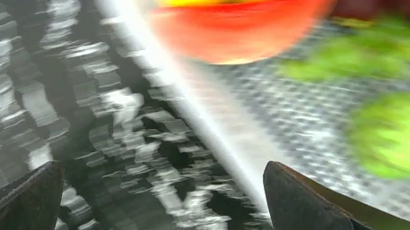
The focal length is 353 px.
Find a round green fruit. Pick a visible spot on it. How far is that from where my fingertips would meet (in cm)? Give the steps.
Where the fingertips would meet: pixel (162, 171), depth ≈ 14.9 cm
Round green fruit: pixel (401, 135), depth ≈ 26.5 cm
Forward = object depth - fingertip depth = 26.5 - 14.9 = 11.6 cm
Right of the fingertips ≈ 18.0 cm
Down from the fingertips ≈ -1.2 cm
Distance = √(forward² + right² + down²) = √(11.6² + 18.0² + (-1.2)²) = 21.4 cm
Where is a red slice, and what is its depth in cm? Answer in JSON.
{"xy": [244, 23], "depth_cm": 32.1}
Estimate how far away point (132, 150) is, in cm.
39.8
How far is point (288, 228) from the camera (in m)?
0.121
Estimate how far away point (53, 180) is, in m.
0.137
